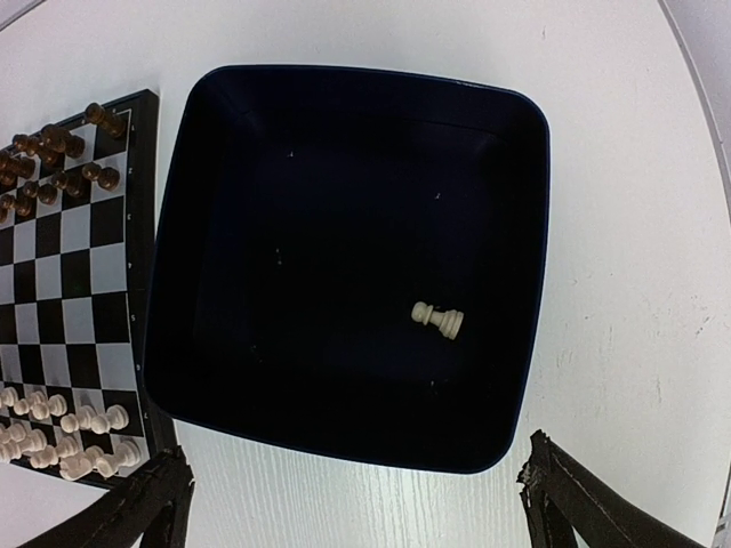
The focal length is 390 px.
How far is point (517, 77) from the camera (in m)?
0.222
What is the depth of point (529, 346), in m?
0.157
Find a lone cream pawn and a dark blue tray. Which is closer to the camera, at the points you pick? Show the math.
Lone cream pawn: pixel (440, 322), depth ~ 20.7 cm
Dark blue tray: pixel (343, 78), depth ~ 17.8 cm
Compare the depths: 17.8 < 20.7
Answer: dark blue tray
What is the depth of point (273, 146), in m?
0.231
